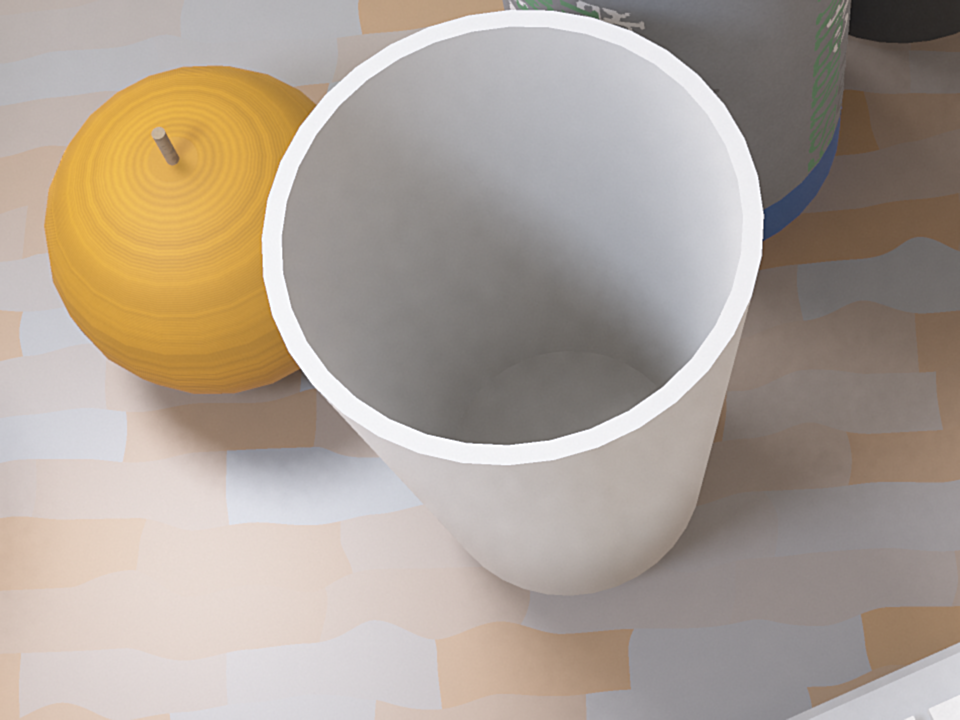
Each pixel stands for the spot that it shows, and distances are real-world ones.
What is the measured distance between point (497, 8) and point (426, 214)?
109 millimetres

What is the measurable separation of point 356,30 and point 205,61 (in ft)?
0.114

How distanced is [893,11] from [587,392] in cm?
10.4

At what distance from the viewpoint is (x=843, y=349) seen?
0.410m

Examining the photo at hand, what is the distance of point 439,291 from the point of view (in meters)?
0.376

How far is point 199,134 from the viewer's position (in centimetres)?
37.8

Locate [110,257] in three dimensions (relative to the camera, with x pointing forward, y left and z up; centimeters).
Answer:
(37.7, 6.9, 1.9)

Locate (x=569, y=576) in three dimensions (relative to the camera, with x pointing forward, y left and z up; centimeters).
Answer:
(37.8, -1.7, -4.0)

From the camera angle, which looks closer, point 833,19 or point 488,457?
point 488,457

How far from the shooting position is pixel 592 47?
1.050ft

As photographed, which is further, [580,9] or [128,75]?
[128,75]

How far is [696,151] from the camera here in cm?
32.2

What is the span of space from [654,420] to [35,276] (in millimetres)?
192

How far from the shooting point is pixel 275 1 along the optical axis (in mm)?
459

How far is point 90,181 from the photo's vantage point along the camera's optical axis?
381 millimetres

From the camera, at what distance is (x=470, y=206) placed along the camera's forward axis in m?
0.361

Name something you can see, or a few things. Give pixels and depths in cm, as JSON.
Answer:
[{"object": "cup", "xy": [524, 283], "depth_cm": 38.9}]

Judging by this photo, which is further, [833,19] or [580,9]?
[833,19]
